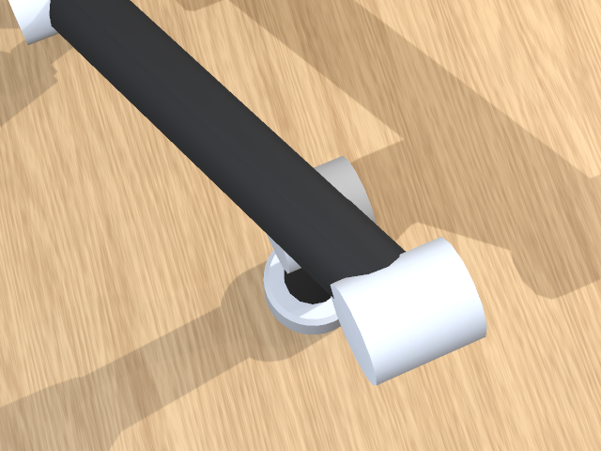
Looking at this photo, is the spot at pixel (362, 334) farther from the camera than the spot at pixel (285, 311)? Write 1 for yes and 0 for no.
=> 0
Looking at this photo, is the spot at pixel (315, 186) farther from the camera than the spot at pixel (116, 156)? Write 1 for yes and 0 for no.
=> 0
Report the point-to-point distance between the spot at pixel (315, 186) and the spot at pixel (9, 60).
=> The distance from the spot at pixel (315, 186) to the spot at pixel (9, 60) is 465 mm.
